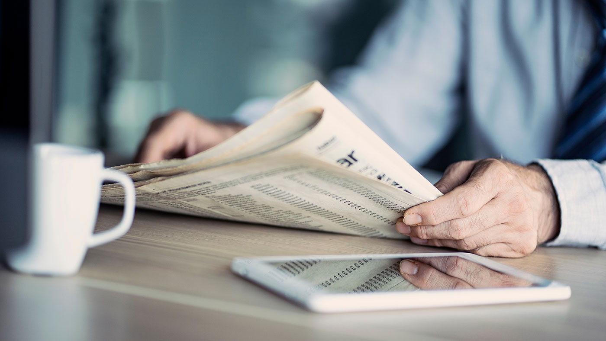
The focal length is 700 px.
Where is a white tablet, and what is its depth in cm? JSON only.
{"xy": [394, 284], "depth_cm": 54.2}
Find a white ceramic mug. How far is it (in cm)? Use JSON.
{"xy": [67, 209], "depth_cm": 50.5}
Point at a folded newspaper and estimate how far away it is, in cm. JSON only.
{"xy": [290, 174], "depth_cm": 63.0}
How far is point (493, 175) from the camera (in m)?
0.720
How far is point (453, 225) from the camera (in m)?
0.699
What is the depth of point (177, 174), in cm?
65.4
